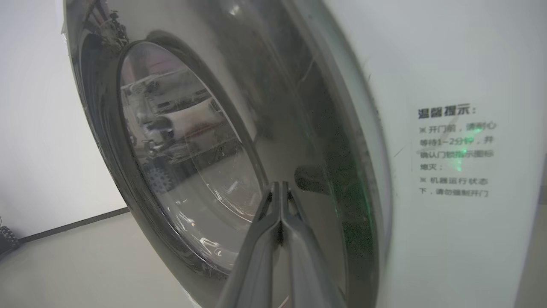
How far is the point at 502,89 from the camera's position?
3.55 inches

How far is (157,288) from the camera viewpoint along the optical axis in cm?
77.6

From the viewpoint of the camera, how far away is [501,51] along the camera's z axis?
86 millimetres

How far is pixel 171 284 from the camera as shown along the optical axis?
77.8 centimetres

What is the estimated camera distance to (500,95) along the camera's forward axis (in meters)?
0.091

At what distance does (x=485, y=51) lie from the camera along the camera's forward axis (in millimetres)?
88

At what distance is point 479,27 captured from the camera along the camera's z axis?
8.7cm

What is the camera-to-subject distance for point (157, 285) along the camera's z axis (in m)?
0.790

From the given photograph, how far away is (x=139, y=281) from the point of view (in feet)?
2.694
